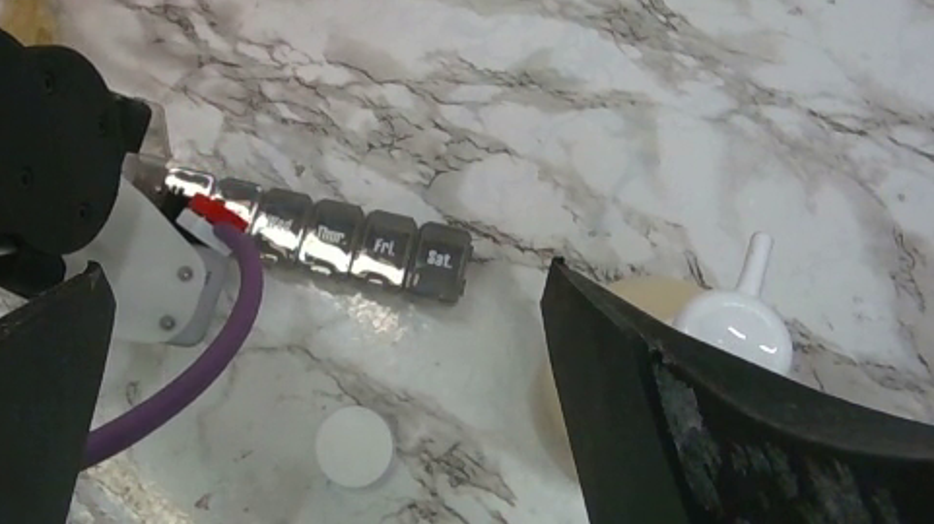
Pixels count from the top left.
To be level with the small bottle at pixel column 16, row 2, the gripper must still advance 302 mm.
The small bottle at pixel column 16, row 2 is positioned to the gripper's left.
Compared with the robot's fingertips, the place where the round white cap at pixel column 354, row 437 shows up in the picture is lower.
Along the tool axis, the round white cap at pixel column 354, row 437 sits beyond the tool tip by 68 mm.
